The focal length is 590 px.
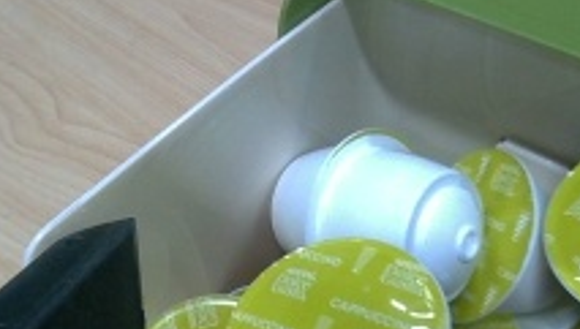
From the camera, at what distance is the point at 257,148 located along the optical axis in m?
0.173

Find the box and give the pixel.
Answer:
(186, 175)

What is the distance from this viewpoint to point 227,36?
37.3 centimetres

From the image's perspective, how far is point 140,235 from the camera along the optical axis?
0.488 feet

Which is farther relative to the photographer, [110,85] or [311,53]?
[110,85]

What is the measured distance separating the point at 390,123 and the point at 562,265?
0.085 meters

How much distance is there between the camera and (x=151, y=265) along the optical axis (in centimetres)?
15.7

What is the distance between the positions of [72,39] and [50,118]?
7.3cm

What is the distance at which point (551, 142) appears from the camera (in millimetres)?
177

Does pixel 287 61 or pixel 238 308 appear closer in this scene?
pixel 238 308

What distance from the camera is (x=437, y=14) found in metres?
0.167

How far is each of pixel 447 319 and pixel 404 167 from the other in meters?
0.047

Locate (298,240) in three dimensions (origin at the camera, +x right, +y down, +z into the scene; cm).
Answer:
(0.3, 2.3, 17.7)

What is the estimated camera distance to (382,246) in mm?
143

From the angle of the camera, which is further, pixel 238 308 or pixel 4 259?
pixel 4 259

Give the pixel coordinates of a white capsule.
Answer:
[377, 194]

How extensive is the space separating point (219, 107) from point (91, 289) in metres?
0.086

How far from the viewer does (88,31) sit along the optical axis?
382 mm

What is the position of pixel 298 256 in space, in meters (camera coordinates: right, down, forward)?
(0.002, 0.024, 0.149)
